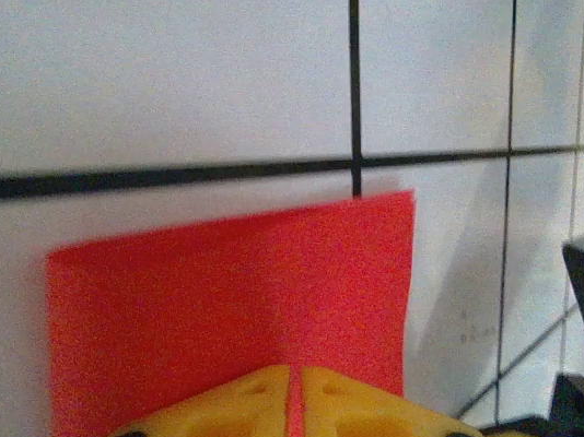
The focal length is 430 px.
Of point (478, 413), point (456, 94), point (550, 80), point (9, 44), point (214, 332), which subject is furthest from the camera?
point (550, 80)

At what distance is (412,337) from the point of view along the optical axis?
5.39 inches

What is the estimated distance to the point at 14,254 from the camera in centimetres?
6.0

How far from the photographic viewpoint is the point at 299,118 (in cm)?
9.5

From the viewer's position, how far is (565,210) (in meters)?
0.242

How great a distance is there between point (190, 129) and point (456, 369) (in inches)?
5.39

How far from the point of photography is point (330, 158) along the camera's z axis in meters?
0.104

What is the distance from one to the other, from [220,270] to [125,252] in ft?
0.061

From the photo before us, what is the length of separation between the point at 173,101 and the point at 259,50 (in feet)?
0.074

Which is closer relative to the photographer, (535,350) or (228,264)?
(228,264)

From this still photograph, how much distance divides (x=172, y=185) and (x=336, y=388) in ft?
0.156

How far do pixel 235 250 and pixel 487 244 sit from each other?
124 mm

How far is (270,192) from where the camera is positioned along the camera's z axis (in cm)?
9.2

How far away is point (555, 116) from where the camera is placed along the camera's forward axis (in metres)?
0.214

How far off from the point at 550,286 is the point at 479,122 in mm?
128

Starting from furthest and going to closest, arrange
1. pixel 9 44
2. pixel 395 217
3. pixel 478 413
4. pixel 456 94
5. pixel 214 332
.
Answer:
pixel 478 413, pixel 456 94, pixel 395 217, pixel 214 332, pixel 9 44

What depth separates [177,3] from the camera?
0.074m

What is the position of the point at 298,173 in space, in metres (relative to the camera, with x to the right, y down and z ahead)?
(0.001, -0.010, 0.096)

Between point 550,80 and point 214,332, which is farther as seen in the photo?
point 550,80

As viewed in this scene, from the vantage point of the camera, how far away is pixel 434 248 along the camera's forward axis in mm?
142

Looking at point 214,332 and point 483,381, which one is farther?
point 483,381

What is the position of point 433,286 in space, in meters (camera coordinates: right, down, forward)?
(0.047, 0.023, 0.144)

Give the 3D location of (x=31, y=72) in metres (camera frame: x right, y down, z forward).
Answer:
(-0.036, -0.020, 0.060)
